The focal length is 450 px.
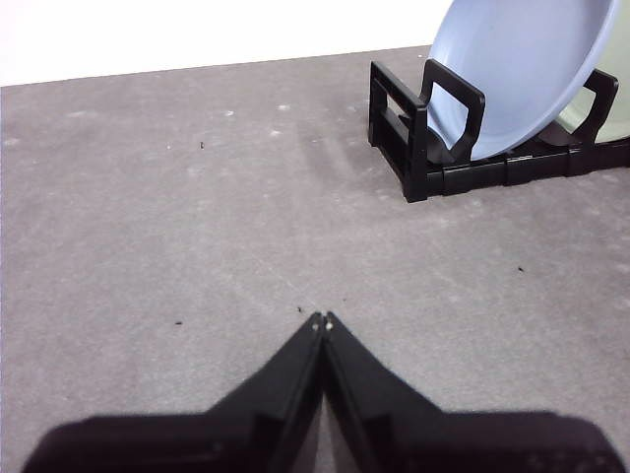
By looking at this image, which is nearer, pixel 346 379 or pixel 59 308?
pixel 346 379

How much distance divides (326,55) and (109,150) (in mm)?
376

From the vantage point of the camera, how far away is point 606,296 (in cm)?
26.7

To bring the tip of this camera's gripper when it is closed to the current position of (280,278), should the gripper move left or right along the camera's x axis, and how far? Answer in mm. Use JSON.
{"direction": "left", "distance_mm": 28}

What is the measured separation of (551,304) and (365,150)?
23.2 centimetres

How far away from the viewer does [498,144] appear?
0.34 meters

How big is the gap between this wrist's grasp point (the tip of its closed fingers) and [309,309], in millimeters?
138

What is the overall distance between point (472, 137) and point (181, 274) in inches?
9.39

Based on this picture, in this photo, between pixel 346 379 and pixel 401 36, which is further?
pixel 401 36

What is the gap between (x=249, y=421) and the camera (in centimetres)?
5.6

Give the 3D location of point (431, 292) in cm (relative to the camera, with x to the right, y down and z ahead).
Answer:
(6.8, 3.4, 27.7)

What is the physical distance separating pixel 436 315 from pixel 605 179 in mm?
221

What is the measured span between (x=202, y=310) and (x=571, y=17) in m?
0.33

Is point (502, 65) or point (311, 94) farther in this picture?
point (311, 94)

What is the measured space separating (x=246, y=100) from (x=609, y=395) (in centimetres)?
48.3

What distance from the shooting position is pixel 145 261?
0.31m

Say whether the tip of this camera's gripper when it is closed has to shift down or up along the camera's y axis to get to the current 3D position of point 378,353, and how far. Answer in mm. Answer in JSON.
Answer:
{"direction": "down", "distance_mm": 36}

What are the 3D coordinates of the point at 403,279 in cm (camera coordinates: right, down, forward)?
(5.2, 2.7, 28.8)

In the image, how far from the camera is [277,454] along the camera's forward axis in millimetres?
70

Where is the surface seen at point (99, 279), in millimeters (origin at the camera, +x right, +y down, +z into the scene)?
(-148, 28, 299)

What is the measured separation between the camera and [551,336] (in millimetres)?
245

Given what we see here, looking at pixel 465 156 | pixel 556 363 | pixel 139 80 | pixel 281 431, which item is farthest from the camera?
pixel 139 80

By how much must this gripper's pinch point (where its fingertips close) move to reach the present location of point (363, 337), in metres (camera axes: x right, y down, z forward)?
(0.023, 0.030, 0.119)

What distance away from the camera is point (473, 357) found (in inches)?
9.35

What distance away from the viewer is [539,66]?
0.34 m

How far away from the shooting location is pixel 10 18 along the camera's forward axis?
608 millimetres

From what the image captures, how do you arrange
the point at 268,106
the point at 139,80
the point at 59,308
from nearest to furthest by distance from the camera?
the point at 59,308, the point at 268,106, the point at 139,80
